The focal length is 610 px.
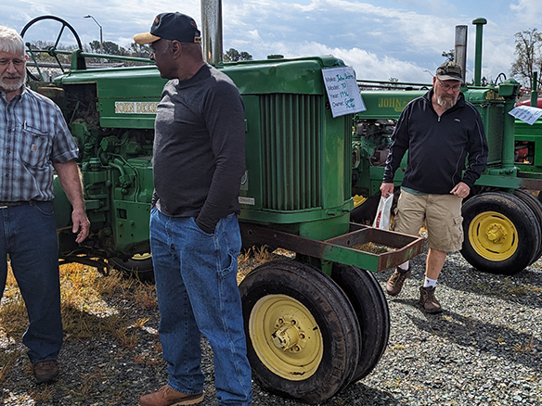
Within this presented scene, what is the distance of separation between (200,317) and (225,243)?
0.34 metres

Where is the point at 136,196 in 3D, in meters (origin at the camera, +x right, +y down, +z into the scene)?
(-0.78, -0.04, 3.61)

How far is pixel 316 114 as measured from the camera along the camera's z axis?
2776 millimetres

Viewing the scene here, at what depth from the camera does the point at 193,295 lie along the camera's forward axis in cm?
253

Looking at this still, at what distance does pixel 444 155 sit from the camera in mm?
3997

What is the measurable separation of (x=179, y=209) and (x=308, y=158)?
2.23ft

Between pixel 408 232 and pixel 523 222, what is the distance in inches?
57.6

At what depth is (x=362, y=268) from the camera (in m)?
2.72

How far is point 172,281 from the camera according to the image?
8.79 ft

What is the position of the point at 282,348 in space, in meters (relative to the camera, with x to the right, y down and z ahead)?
(0.06, 0.70, 2.88)

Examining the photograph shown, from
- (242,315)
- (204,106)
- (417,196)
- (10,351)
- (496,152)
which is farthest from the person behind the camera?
(496,152)

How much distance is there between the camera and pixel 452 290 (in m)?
4.79

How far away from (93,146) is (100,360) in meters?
1.33

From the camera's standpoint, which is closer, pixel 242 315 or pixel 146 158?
pixel 242 315

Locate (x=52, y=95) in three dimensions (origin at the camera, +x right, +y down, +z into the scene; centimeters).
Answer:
(-136, -67, 393)

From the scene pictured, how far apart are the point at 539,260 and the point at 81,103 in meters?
4.32

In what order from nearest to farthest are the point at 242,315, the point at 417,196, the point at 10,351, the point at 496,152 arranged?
the point at 242,315 < the point at 10,351 < the point at 417,196 < the point at 496,152

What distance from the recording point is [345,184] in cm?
301

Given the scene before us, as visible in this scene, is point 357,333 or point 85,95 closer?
point 357,333

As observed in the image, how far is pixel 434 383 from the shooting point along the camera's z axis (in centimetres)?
312

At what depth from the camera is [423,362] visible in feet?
11.1

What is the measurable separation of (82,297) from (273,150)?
2358 millimetres

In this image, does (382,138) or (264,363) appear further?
(382,138)
